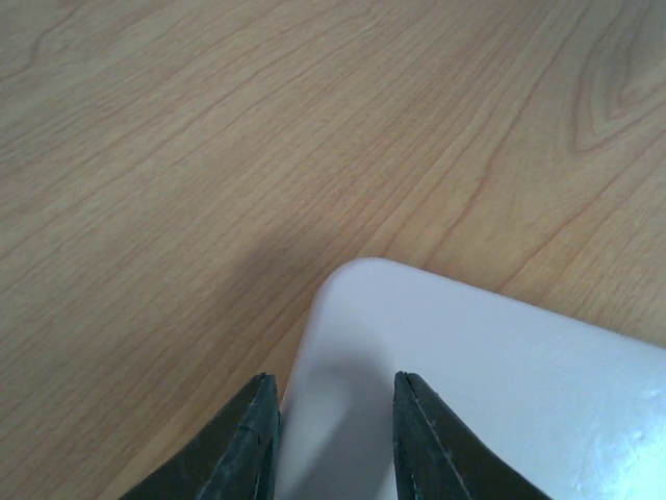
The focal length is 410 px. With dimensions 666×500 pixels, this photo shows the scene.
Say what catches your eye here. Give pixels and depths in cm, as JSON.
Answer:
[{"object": "case", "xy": [500, 386], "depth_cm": 10.1}]

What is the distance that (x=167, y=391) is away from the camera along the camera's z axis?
4.62 inches

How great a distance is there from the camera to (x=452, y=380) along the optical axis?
0.100 m

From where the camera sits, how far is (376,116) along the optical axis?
0.505ft

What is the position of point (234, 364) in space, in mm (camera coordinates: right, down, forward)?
(-29, 34, 122)

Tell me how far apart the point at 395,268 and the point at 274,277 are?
4.3 cm

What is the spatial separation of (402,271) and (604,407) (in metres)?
0.062

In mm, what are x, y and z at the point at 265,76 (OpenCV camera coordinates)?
(-24, -65, 152)

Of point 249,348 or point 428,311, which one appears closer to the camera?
point 428,311

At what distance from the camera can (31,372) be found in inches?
4.48

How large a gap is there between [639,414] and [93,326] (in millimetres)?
152

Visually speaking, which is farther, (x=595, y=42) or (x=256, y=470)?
(x=595, y=42)

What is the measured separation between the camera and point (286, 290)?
131 mm

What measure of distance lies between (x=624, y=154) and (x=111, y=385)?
20.7 centimetres

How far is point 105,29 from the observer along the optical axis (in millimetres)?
147

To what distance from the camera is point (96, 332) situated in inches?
4.68

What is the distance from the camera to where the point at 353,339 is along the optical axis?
100 millimetres

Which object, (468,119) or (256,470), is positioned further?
(468,119)
